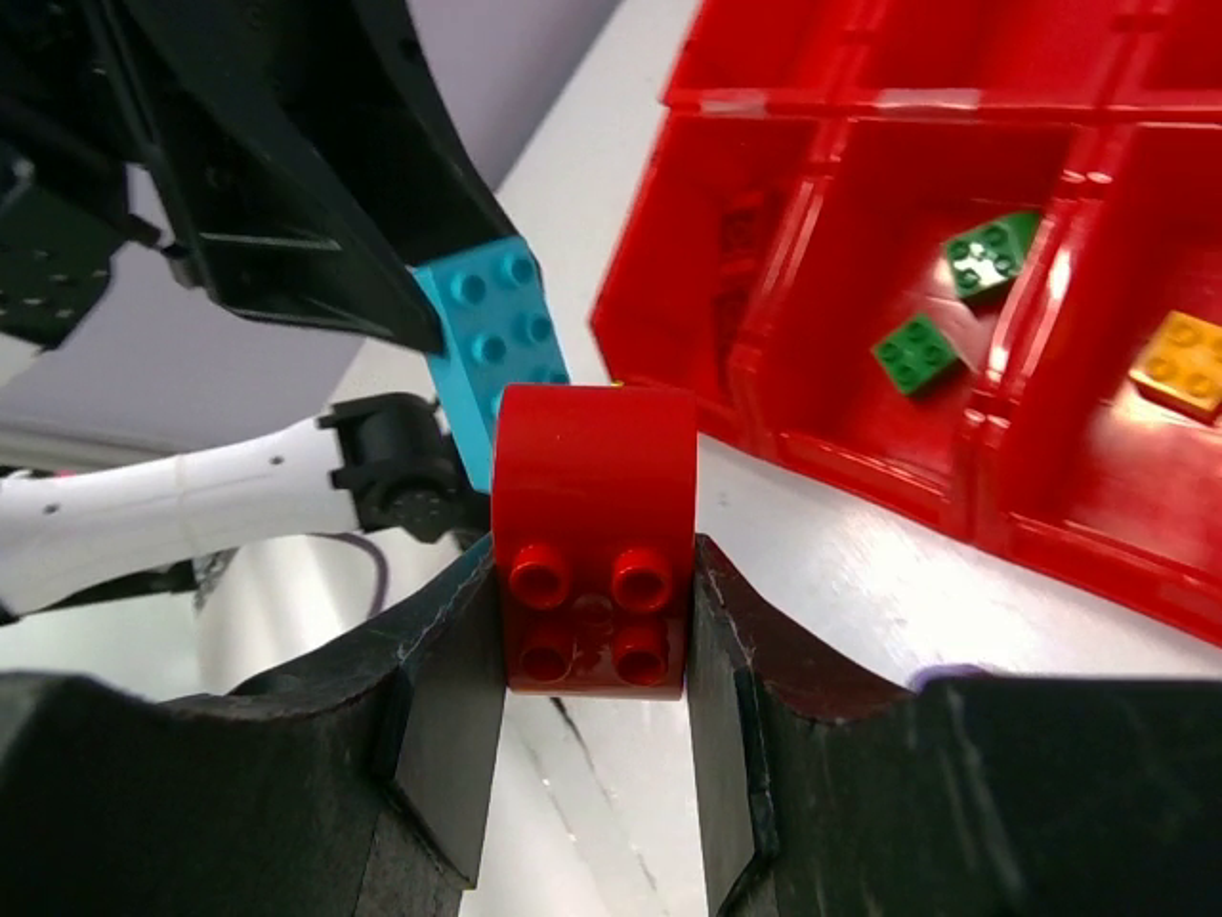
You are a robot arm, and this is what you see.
If the only one of the yellow brick at <1190, 363> and the red brick at <590, 545> left unmoved is the one nearest the lens, is the yellow brick at <1190, 363> left unmoved?
Options: no | yes
no
Claim one: the red brick at <590, 545> sits left of the yellow brick at <1190, 363>. Claim two: the red brick at <590, 545> sits right of the yellow brick at <1190, 363>. Which claim is false, the first claim or the second claim?
Options: the first claim | the second claim
the second claim
After trading the spots of the red brick at <590, 545> and the yellow brick at <1190, 363>, which way would the red brick at <590, 545> have moved in the picture, right or left?
Options: left | right
right
In a nearest-first ordering of the yellow brick at <1190, 363> and the red brick at <590, 545> by distance from the camera, would placing the red brick at <590, 545> first be correct or wrong?
Options: wrong | correct
correct
